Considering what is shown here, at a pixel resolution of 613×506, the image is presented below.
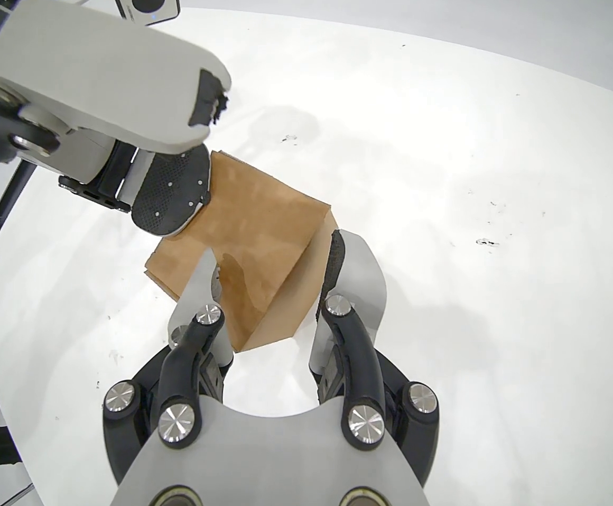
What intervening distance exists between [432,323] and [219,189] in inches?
6.23

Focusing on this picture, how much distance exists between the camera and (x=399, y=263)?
0.605 feet

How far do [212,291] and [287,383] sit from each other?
4.70 inches

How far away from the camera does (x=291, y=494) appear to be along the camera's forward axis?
48 mm

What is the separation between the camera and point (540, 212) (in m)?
0.168

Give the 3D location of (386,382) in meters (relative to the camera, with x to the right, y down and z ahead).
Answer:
(0.022, 0.037, 0.074)

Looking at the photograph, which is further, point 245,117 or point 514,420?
point 245,117

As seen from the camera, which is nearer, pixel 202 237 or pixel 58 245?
pixel 202 237

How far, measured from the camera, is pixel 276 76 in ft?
0.816

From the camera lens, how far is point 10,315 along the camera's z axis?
0.289 metres

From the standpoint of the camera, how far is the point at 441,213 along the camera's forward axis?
0.184 meters

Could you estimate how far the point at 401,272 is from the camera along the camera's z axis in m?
0.183

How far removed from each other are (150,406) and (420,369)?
0.510 ft

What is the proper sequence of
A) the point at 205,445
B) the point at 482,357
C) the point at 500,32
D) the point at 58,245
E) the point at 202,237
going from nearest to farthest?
the point at 205,445
the point at 202,237
the point at 482,357
the point at 58,245
the point at 500,32

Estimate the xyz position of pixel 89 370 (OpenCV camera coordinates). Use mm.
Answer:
(-224, 122, 235)

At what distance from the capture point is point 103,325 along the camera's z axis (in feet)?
0.796

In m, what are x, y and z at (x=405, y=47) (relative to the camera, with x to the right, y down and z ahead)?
(0.085, -0.179, 0.218)

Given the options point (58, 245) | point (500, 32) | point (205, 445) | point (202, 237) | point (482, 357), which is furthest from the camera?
point (500, 32)

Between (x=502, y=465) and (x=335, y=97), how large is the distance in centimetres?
28.9

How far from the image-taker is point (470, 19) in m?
0.894

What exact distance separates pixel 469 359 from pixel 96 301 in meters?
0.342

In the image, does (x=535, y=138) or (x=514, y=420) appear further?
(x=535, y=138)

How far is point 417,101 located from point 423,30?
1.070 m
